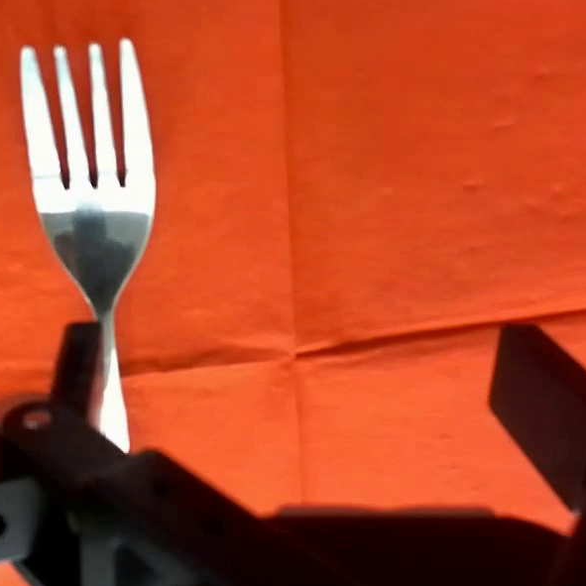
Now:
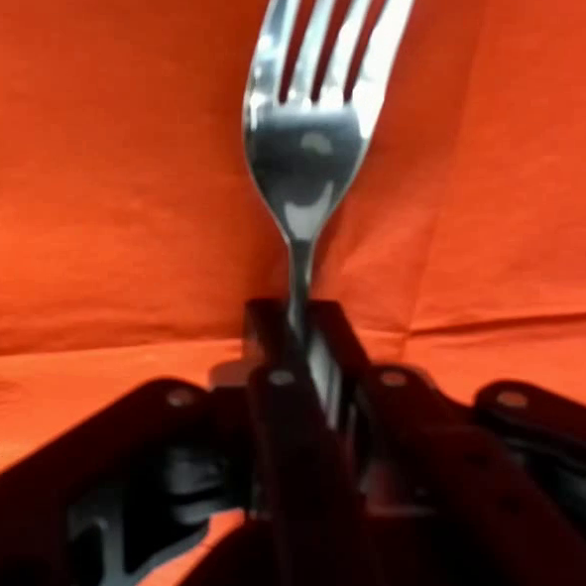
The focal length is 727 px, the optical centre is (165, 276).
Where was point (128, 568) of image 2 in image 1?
on the gripper
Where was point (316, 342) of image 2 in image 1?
moved
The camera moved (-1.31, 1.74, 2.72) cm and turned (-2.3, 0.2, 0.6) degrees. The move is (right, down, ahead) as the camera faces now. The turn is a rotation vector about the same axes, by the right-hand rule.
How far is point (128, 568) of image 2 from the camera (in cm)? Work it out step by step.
In image 1: it moves with the camera, so can't triangulate
Depth ≈ 11.2 cm
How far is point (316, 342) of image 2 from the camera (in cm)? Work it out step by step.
In image 1: it moved, so can't triangulate
Depth ≈ 15.9 cm
